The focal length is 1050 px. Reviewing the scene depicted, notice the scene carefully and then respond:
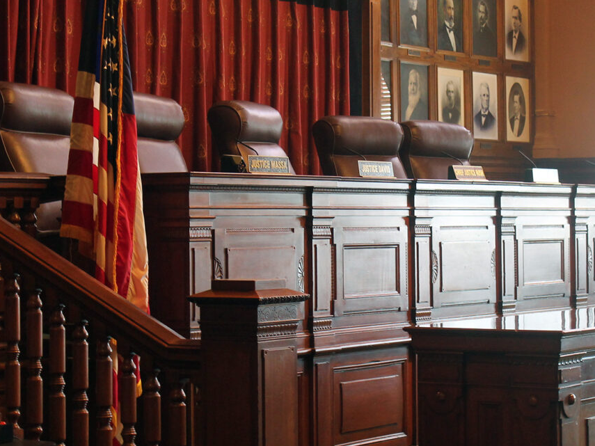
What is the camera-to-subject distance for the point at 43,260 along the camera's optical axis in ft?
10.8

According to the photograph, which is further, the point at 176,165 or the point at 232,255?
the point at 176,165

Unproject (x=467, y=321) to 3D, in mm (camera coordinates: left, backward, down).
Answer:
(-633, -3886, 367)

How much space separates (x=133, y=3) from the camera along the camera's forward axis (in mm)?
6760

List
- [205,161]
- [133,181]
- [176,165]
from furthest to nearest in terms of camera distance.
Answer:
[205,161] → [176,165] → [133,181]

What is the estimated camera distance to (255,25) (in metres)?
7.45

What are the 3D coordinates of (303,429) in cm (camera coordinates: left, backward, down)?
(-3, -488, 96)

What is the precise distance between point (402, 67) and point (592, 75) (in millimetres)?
2185

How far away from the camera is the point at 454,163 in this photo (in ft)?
24.4

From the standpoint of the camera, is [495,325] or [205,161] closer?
[495,325]

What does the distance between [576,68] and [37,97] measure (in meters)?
6.43

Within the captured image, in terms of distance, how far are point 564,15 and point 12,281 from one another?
793 centimetres

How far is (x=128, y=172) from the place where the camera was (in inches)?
164

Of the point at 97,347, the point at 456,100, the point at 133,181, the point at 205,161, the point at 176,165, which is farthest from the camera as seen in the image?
the point at 456,100

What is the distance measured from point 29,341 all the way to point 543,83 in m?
7.78

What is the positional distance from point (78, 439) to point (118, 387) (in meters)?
0.50

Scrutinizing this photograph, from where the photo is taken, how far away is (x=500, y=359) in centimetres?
360

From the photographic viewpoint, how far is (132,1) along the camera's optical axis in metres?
6.76

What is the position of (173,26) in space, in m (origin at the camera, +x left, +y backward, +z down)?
(0.82, -7.00, -1.31)

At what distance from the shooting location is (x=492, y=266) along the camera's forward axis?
5924mm

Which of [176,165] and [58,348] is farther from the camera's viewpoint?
[176,165]

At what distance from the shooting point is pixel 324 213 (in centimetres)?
505

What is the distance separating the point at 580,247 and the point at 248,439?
4233 millimetres
